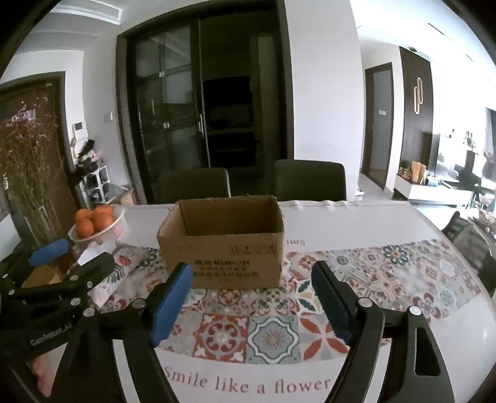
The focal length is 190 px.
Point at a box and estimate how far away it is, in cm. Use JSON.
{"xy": [229, 240], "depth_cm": 31.3}
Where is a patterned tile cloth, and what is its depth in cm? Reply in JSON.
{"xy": [281, 325], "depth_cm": 30.6}
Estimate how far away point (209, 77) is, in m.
1.298
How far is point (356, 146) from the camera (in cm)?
134.9
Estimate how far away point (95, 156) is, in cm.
142.5
